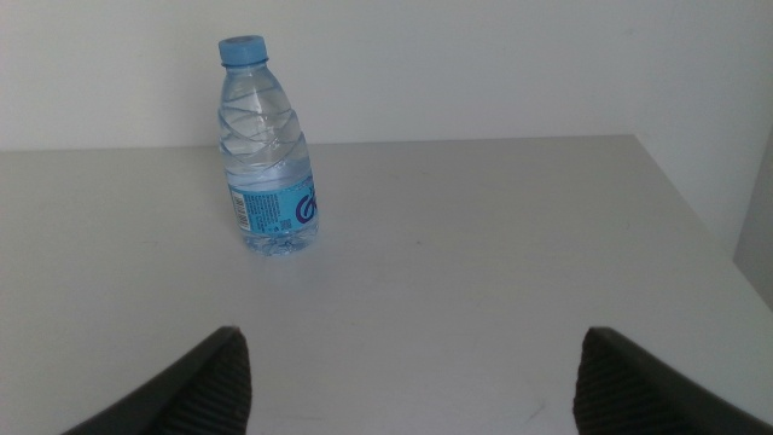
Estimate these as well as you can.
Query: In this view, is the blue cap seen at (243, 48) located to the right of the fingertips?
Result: No
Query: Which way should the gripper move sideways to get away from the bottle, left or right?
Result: Right
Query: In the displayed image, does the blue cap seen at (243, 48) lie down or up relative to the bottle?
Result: Up
